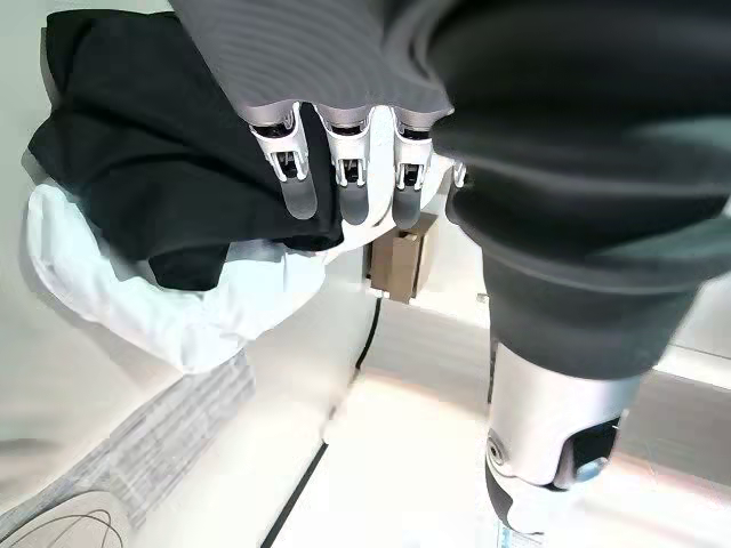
Estimate the distance between the camera and the spot at column 584, row 369. Use centimetres.
Answer:
9.2
The spot at column 570, row 230 — depth (centimetres)?
Answer:
6.1
which one closer to camera, the spot at column 560, row 491 or the spot at column 530, row 142?
Answer:
spot at column 530, row 142
distance from the spot at column 321, row 102 to the spot at column 612, row 234 (centimetres)?
Answer:
6.3
